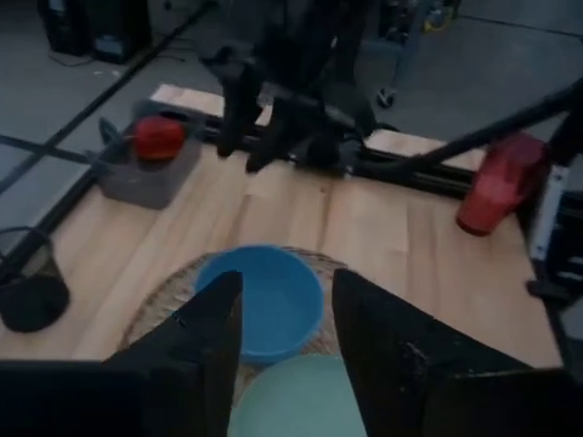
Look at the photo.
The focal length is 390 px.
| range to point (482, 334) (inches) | 21.6 |
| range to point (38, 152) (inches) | 79.1 |
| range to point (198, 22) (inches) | 140.2 |
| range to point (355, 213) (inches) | 27.0 |
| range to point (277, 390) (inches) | 17.0 |
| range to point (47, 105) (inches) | 92.2 |
